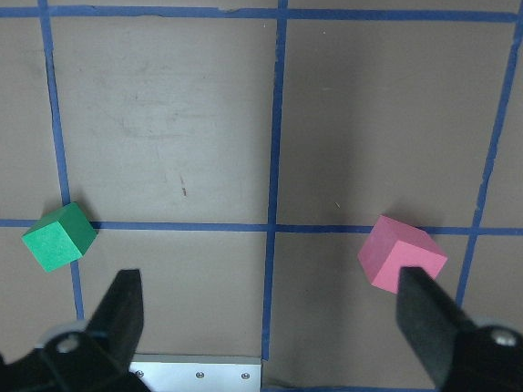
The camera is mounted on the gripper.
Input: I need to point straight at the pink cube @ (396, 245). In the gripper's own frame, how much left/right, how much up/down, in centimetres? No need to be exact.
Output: right 15 centimetres, then down 9 centimetres
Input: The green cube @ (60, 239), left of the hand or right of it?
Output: left
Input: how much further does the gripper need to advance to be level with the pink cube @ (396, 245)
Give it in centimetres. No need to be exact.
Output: approximately 27 centimetres
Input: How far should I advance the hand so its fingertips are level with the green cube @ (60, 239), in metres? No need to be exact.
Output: approximately 0.27 metres
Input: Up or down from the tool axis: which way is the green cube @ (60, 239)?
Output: down
